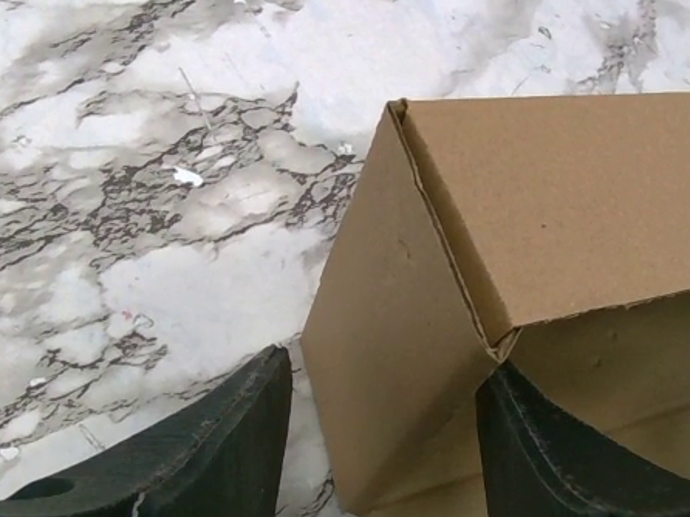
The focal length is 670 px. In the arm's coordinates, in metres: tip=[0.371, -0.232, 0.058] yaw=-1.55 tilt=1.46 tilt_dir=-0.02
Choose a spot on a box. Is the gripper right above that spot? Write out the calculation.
Box: at (563, 242)
Where the gripper would land: (380, 361)
Error right in the image ≈ 0.017 m
Error up in the image ≈ 0.002 m
Image right, in the arm's axes = (cos(yaw), sin(yaw)) = (cos(-1.55), sin(-1.55)) = (0.021, -1.000)
Image up, in the arm's axes = (-sin(yaw), cos(yaw)) = (1.000, 0.021)
Move = error right * image right + error up * image up = 0.017 * (0.021, -1.000) + 0.002 * (1.000, 0.021) = (0.002, -0.017) m
New position = tip + move = (0.371, -0.232) + (0.002, -0.017) = (0.373, -0.249) m
Distance to move = sqrt(0.002^2 + (-0.017)^2) = 0.017 m
Lined up (within 0.02 m)? 0.017 < 0.02, so yes
